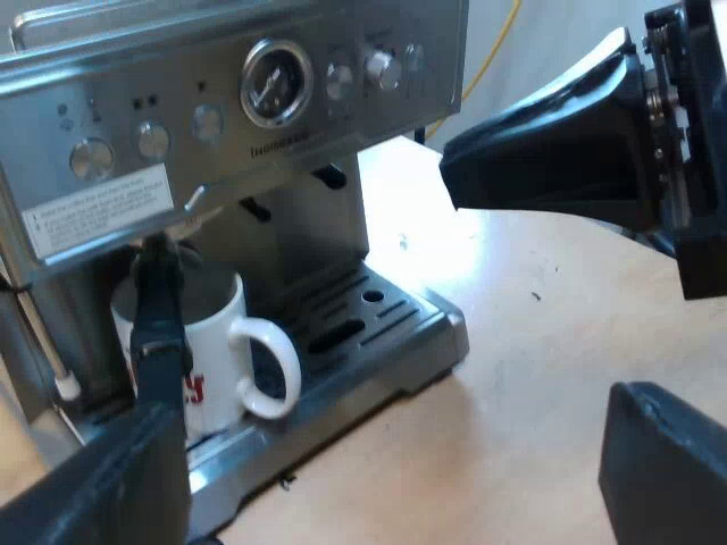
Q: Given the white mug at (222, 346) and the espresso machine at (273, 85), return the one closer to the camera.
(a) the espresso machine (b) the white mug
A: (a)
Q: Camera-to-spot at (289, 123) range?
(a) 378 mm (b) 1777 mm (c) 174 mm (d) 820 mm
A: (a)
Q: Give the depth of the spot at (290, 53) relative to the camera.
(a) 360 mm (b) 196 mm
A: (a)
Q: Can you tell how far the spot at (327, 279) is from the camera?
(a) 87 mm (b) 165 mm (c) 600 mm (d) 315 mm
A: (c)
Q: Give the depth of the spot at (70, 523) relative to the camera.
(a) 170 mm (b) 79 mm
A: (b)
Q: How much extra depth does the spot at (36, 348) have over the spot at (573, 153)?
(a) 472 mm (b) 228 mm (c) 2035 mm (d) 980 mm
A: (b)
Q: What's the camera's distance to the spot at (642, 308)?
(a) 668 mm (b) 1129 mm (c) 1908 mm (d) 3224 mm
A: (a)
